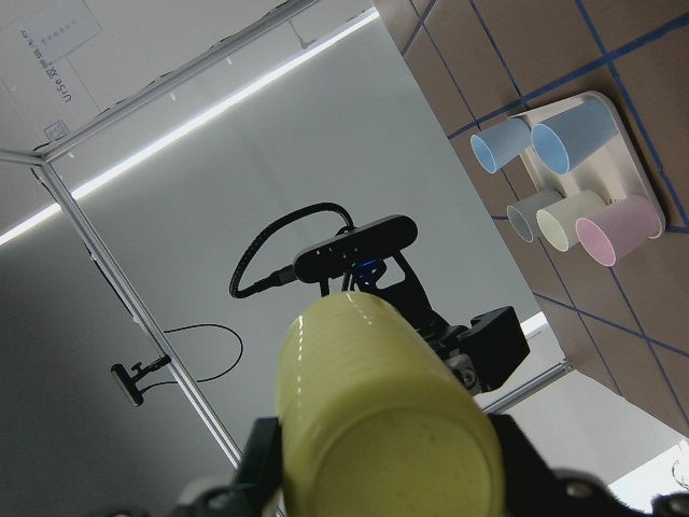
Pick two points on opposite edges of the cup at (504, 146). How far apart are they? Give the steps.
Actual size ≈ 6.3 cm
Edges: (495, 126), (510, 159)
Size in pixels = √((510 − 495)² + (159 − 126)²) = 36 px
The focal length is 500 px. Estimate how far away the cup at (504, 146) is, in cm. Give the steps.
Distance from the camera = focal length × actual size / size in pixels = 500 × 6.3 / 36 = 87.5 cm
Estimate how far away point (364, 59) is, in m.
2.296
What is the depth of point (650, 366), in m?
0.941
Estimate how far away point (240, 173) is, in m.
2.310
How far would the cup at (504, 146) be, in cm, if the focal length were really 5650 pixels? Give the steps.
Distance from the camera = focal length × actual size / size in pixels = 5650 × 6.3 / 36 = 988.8 cm
